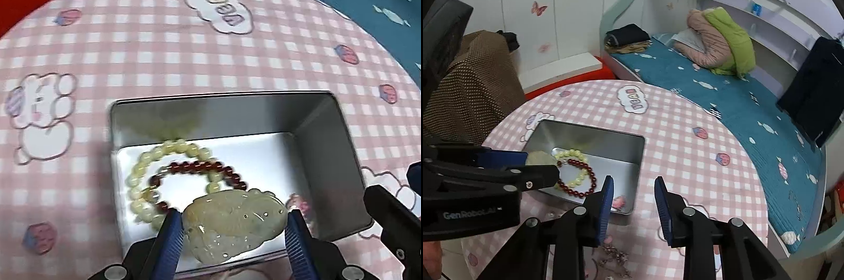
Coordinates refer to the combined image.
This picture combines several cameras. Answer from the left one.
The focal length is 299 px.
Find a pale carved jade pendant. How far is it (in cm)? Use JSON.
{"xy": [234, 228], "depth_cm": 11.0}
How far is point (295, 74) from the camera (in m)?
0.278
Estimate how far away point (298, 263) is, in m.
0.094
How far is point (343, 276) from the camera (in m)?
0.073
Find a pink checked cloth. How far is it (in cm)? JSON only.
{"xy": [117, 34], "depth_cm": 24.3}
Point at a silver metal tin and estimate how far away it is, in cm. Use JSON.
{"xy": [323, 146], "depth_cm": 21.0}
